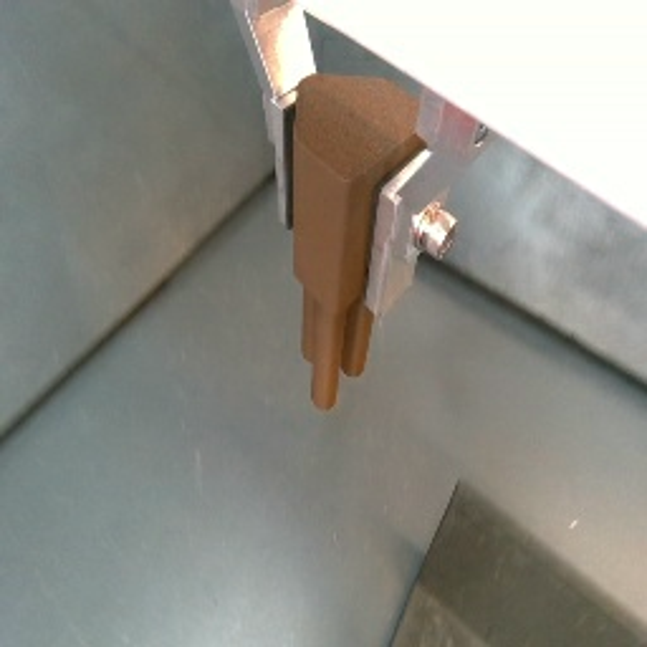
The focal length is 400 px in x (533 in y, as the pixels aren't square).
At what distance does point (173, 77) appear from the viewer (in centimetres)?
27.5

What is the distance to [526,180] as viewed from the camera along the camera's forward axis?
0.249 m

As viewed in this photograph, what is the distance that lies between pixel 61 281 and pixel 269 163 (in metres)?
0.166

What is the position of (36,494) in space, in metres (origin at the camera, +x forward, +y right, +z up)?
(0.203, -0.145, -0.065)

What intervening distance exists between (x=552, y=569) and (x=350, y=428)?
0.343ft

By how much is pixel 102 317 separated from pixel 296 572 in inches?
6.45

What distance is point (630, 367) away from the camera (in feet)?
0.744

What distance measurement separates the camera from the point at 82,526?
0.196m

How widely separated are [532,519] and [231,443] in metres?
0.159

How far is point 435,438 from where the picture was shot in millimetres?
219

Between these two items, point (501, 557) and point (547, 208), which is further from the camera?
point (547, 208)

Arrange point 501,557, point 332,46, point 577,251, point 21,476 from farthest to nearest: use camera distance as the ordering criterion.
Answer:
point 332,46
point 577,251
point 21,476
point 501,557

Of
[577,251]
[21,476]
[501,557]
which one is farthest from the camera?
[577,251]

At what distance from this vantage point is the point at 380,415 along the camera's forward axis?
226 millimetres

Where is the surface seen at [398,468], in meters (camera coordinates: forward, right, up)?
(0.210, 0.044, -0.057)

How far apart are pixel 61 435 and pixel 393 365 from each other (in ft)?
0.632

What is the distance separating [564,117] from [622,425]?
0.215 m

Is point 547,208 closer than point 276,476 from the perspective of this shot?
No

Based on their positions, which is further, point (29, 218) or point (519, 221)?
point (519, 221)

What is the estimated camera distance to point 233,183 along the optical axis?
30.2 cm

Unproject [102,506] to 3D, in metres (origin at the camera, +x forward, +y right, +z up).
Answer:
(0.200, -0.109, -0.069)

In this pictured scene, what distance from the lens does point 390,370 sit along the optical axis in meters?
0.241

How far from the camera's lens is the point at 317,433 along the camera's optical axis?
22.0 centimetres
